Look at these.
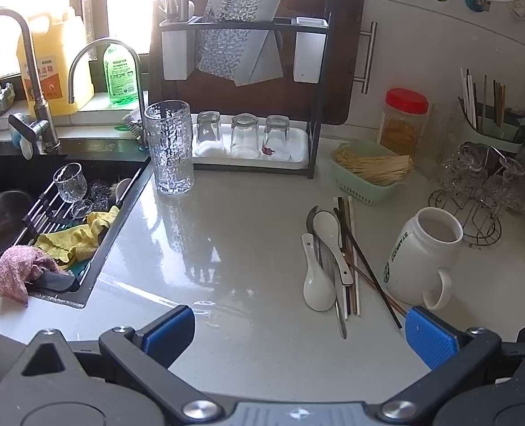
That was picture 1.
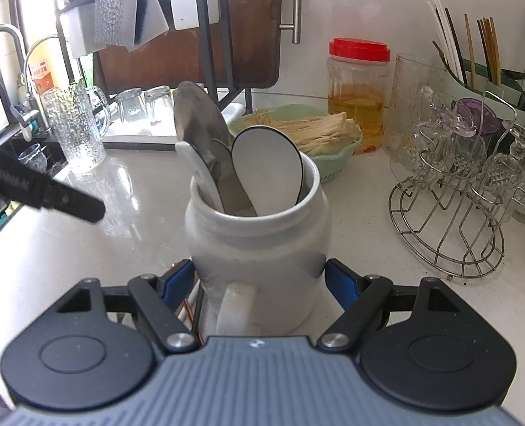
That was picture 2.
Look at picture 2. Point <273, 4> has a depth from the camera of 30 centimeters.
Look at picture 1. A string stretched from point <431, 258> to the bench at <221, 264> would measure 30 centimeters.
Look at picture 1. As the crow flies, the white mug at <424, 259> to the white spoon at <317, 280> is 15 centimeters.
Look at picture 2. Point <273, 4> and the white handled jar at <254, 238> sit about 37 centimeters from each other.
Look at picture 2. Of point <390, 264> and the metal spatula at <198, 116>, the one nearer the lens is the metal spatula at <198, 116>.
